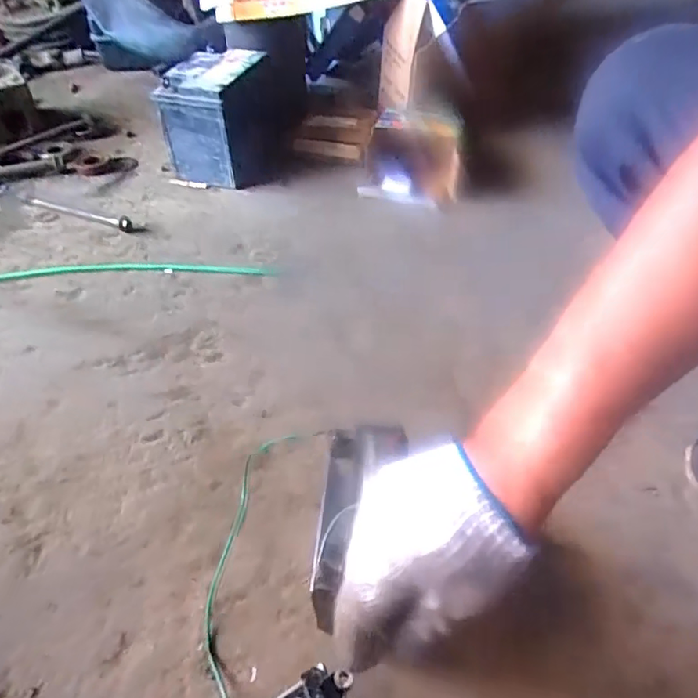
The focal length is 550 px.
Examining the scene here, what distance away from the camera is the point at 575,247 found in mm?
794

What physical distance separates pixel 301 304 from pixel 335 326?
0.061 metres

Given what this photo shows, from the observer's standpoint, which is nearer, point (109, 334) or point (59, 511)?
point (59, 511)

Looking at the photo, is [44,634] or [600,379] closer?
[600,379]

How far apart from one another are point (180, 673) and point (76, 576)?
0.416ft

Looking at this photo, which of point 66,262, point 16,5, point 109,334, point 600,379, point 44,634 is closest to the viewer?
point 600,379

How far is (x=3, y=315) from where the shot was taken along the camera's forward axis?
2.307 feet

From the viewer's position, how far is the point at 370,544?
11.89 inches

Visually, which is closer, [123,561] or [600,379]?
[600,379]

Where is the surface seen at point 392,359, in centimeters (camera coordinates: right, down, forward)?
(5.1, 1.2, 64.3)

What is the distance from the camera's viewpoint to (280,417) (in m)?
0.596

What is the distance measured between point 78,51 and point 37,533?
1248 mm

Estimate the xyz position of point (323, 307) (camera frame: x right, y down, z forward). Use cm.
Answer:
(-3.2, -5.3, 70.4)

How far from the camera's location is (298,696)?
36.6 cm

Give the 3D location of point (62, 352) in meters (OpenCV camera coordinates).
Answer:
(-0.343, 0.005, 0.654)

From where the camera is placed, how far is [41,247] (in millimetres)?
811

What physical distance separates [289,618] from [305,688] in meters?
0.091

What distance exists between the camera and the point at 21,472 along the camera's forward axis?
54.9cm

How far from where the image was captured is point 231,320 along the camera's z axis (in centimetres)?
69.3

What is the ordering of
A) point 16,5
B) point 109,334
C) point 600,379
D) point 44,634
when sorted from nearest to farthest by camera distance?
point 600,379
point 44,634
point 109,334
point 16,5

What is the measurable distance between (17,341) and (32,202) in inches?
13.32

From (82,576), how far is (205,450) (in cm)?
15.6

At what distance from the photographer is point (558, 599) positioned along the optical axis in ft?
1.471
